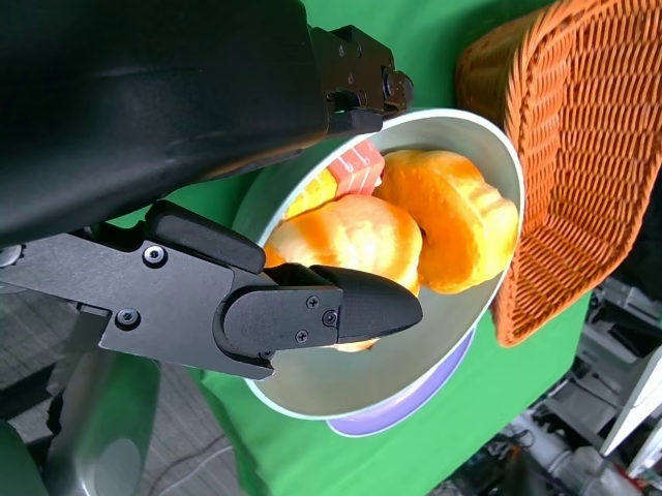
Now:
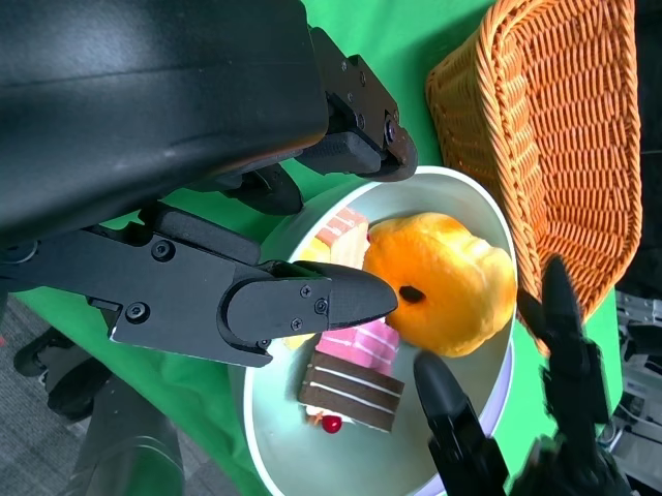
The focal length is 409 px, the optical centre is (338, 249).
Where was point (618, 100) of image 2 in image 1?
[655, 115]
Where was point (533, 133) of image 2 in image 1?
[559, 125]
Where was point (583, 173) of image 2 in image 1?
[597, 177]
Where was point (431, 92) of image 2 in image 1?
[461, 72]
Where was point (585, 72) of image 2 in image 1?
[633, 77]
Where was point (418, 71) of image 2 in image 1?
[453, 46]
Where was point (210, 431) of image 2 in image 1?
hidden
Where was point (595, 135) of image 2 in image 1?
[620, 144]
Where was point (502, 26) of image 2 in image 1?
[548, 36]
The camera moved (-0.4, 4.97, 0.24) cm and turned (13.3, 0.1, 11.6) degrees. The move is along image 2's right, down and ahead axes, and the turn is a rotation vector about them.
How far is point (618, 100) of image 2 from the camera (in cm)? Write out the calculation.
In image 1: (655, 115)
Lens distortion: small
With the camera's turn undone = (655, 115) rotated by (-13.3, -0.1, -11.6) degrees = (612, 158)
Shift in y = 158 - 100 = 58 px
Pixels from centre = 158 - 249 = -91 px
Depth = (focal length * move down - pixels from centre * move ahead) / shift = (409 * 4.97 - (-91) * 0.24) / 58 = (2032.73 - (-21.84)) / 58 = 2054.57 / 58 = 35.4 cm
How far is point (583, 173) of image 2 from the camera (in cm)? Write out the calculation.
In image 1: (597, 177)
Lens distortion: small
With the camera's turn undone = (597, 177) rotated by (-13.3, -0.1, -11.6) degrees = (579, 223)
Shift in y = 223 - 173 = 50 px
Pixels from centre = 223 - 249 = -26 px
Depth = (focal length * move down - pixels from centre * move ahead) / shift = (409 * 4.97 - (-26) * 0.24) / 50 = (2032.73 - (-6.24)) / 50 = 2038.97 / 50 = 40.8 cm
